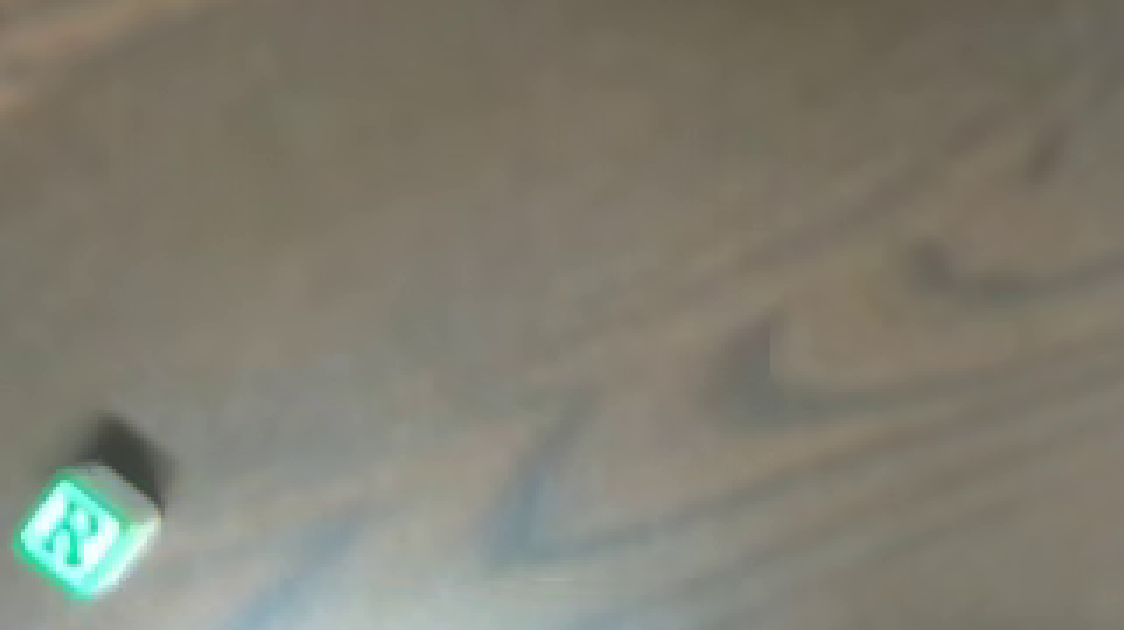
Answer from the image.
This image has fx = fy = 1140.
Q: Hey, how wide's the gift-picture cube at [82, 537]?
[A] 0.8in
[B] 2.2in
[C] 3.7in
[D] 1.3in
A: D
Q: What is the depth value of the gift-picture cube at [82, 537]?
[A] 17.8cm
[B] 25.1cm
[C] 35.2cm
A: C
